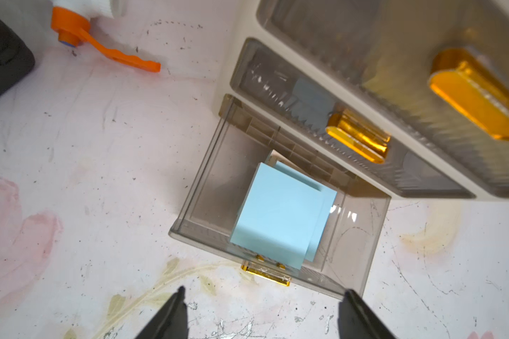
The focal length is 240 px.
> what sideways move puts the gripper in line with the bottom drawer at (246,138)?
a: 2 cm to the left b: 2 cm to the right
a
> Which direction, left or right, aligns the end effector with the light blue sticky note at (281,207)?
a: left b: right
b
> How far ahead along the tool axis is the light blue sticky note at (281,207) from the TCP?
a: 21 cm b: 35 cm c: 57 cm d: 13 cm
d
